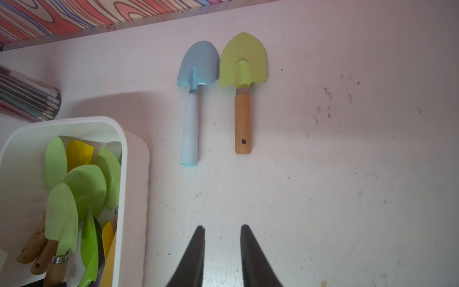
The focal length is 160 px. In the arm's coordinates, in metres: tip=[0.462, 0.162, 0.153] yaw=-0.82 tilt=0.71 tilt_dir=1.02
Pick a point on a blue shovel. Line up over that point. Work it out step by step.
Blue shovel: at (197, 65)
Where the gripper would land: (245, 204)
Offset right in the image ~ -0.071 m
Offset up in the image ~ 0.200 m
Image right, in the arm's axes = (cos(yaw), sin(yaw)) = (cos(-0.82), sin(-0.82)) = (0.682, -0.731)
Image up, in the arm's axes = (-sin(yaw), cos(yaw)) = (0.731, 0.682)
Move = offset right * image right + offset up * image up = -0.071 * (0.682, -0.731) + 0.200 * (0.731, 0.682) = (0.098, 0.188) m
Target = tip + move = (0.462, 0.162) + (0.098, 0.188) = (0.560, 0.350) m
Distance to move = sqrt(0.098**2 + 0.188**2) = 0.212 m
Already lined up (within 0.02 m)? 0.212 >= 0.02, so no
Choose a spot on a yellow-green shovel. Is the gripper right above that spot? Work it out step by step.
Yellow-green shovel: at (242, 62)
Where the gripper would land: (245, 204)
Offset right in the image ~ 0.000 m
Offset up in the image ~ 0.194 m
Image right, in the arm's axes = (cos(yaw), sin(yaw)) = (cos(-0.82), sin(-0.82)) = (0.682, -0.731)
Image up, in the arm's axes = (-sin(yaw), cos(yaw)) = (0.731, 0.682)
Move = offset right * image right + offset up * image up = 0.000 * (0.682, -0.731) + 0.194 * (0.731, 0.682) = (0.142, 0.132) m
Target = tip + move = (0.462, 0.162) + (0.142, 0.132) = (0.604, 0.294) m
Distance to move = sqrt(0.142**2 + 0.132**2) = 0.194 m
Lined up (within 0.02 m)? 0.194 >= 0.02, so no
